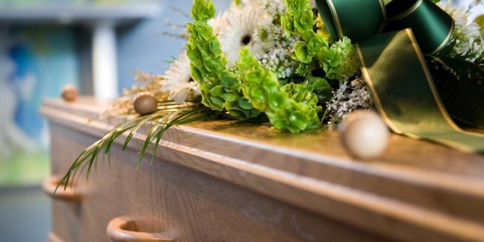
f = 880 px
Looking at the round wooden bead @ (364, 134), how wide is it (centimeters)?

Close to 4.0 centimeters.

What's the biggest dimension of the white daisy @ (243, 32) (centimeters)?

It comes to about 8.9 centimeters.

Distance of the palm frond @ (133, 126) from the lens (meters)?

Around 1.173 meters.

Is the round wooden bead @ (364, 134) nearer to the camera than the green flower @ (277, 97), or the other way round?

Should be the round wooden bead.

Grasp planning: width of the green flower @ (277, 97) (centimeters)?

The green flower @ (277, 97): about 4.1 centimeters.

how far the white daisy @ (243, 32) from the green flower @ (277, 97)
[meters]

I get 0.270 meters.

